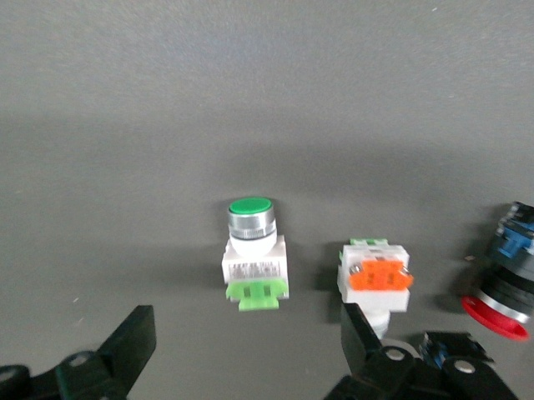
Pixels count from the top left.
<question>How far is the green button near (249, 204) from where the fingertips are? Reply in plain English.</question>
<answer>6.7 centimeters, roughly.</answer>
